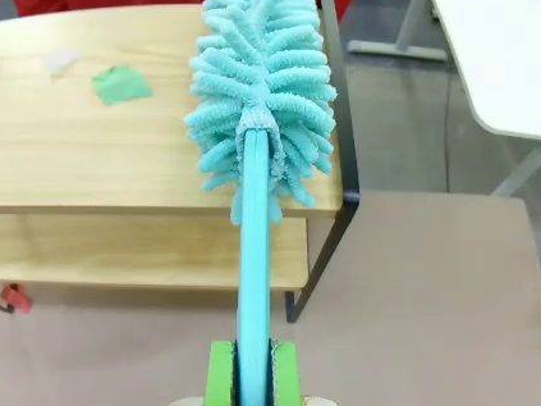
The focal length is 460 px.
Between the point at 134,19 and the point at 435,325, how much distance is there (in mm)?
538

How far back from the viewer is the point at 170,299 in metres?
0.605

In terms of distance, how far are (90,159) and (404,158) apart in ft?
5.322

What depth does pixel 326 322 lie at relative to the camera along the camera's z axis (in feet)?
1.990

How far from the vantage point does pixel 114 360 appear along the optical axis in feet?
1.837

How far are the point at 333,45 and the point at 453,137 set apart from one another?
1668mm

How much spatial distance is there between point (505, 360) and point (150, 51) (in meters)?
0.613

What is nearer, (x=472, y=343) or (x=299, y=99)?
(x=299, y=99)

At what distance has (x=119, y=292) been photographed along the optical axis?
1.979 feet

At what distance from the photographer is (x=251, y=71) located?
172 millimetres

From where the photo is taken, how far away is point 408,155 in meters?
1.789

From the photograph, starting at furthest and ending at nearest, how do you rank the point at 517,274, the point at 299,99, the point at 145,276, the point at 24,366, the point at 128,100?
the point at 517,274, the point at 24,366, the point at 145,276, the point at 128,100, the point at 299,99

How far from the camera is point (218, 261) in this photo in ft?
1.522

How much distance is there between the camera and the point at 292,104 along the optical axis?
170 millimetres

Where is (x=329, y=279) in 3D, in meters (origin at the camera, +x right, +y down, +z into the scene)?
(0.082, 0.105, 0.634)

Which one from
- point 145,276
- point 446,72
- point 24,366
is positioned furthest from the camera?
point 446,72

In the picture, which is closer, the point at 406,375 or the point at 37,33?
the point at 37,33

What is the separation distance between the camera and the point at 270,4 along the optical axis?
188 mm

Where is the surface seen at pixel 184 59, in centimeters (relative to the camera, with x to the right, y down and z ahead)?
(-6.6, -11.4, 35.2)

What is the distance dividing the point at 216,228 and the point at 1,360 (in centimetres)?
37.1

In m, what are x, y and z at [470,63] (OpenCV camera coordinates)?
(0.404, -0.287, 0.859)

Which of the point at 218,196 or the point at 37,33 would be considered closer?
the point at 218,196

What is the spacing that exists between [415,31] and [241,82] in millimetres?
2236
